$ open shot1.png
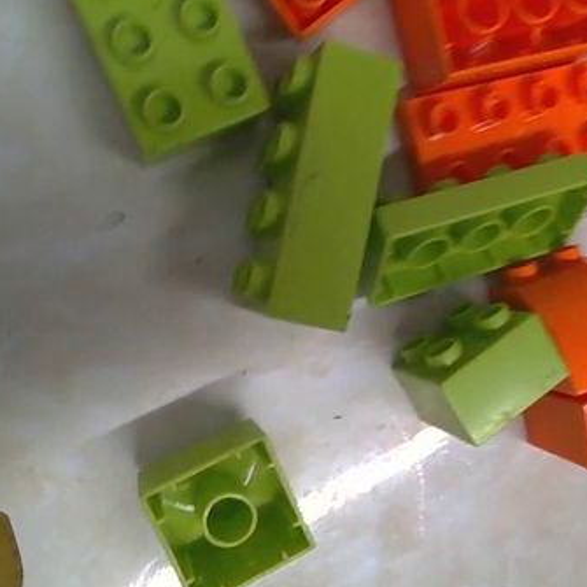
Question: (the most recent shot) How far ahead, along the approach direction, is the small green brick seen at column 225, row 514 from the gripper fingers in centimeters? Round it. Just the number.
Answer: 6

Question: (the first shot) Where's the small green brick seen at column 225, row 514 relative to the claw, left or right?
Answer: left

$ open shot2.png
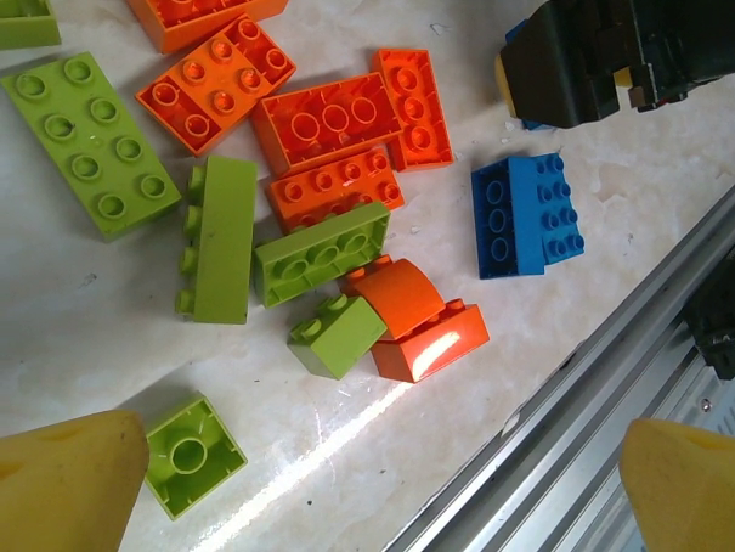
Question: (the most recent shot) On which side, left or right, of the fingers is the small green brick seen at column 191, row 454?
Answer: left

